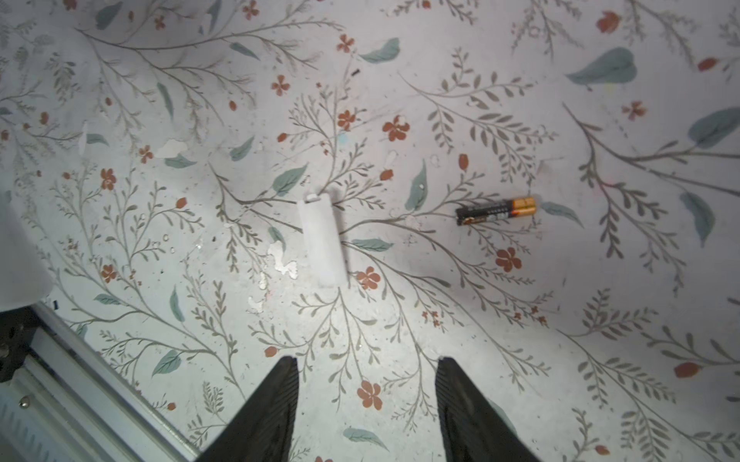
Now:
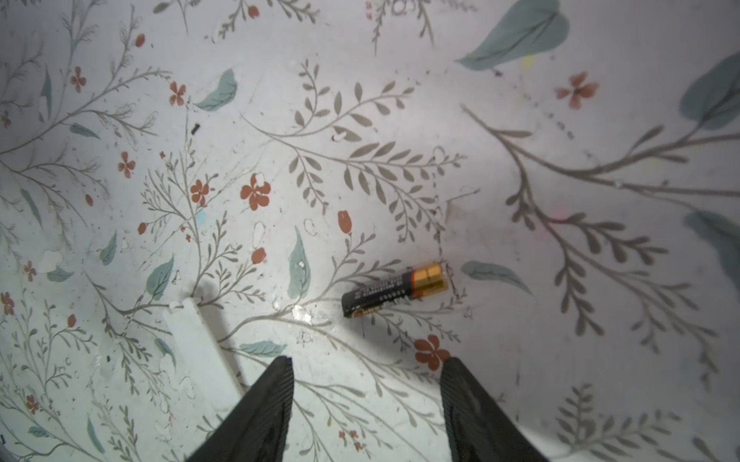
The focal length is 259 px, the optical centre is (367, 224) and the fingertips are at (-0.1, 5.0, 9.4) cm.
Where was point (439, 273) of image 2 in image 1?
[533, 202]
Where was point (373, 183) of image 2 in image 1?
[491, 139]
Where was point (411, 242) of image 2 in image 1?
[509, 183]
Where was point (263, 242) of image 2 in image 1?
[393, 165]
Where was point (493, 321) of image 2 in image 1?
[555, 243]
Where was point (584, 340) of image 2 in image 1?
[611, 261]
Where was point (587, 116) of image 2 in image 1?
[638, 126]
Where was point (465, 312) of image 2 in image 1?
[537, 235]
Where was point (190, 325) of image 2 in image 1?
[321, 214]
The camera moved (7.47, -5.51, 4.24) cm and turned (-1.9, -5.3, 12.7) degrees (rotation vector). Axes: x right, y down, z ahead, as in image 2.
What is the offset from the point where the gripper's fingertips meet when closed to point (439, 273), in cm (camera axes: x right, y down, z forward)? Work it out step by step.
Match in image 1: (533, 202)
Lens distortion: small
Without the rotation = (533, 202) rotated by (1.9, 5.3, -12.7) degrees = (559, 150)
Shift in y = 150 − 273 = -123 px
Pixels from centre = 150 − 224 = -74 px
Depth = (focal length × move down − pixels from centre × move ahead) ÷ shift = (259 × (-5.51) − (-74) × 4.24) ÷ (-123) = (-1427.09 − (-313.76)) ÷ (-123) = -1113.33 ÷ (-123) = 9.1 cm
Right of the camera = (x − centre x) × depth ÷ focal length = (439 − 367) × 9.1 ÷ 259 = 2.5 cm
Down from the camera = (y − centre y) × depth ÷ focal length = (273 − 224) × 9.1 ÷ 259 = 1.7 cm
From the fingertips = (right, down, depth) − fingertips = (2.5, 1.7, 9.1) − (-0.1, 5.0, 9.4) = (2.6, -3.3, -0.3) cm
Between the fingers? no
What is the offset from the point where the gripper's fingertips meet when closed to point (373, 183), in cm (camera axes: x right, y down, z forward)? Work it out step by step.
Match in image 1: (491, 139)
Lens distortion: small
Without the rotation = (491, 139) rotated by (1.9, 5.3, -12.7) degrees = (499, 96)
Shift in x = 499 − 373 = 126 px
Pixels from centre = 499 − 367 = 132 px
Depth = (focal length × move right − pixels from centre × move ahead) ÷ shift = (259 × 7.47 − 132 × 4.24) ÷ 126 = (1934.73 − 559.68) ÷ 126 = 1375.05 ÷ 126 = 10.9 cm
Right of the camera = (x − centre x) × depth ÷ focal length = (373 − 367) × 10.9 ÷ 259 = 0.3 cm
Down from the camera = (y − centre y) × depth ÷ focal length = (183 − 224) × 10.9 ÷ 259 = -1.7 cm
From the fingertips = (right, down, depth) − fingertips = (0.3, -1.7, 10.9) − (-0.1, 5.0, 9.4) = (0.4, -6.7, 1.5) cm
Between the fingers? no
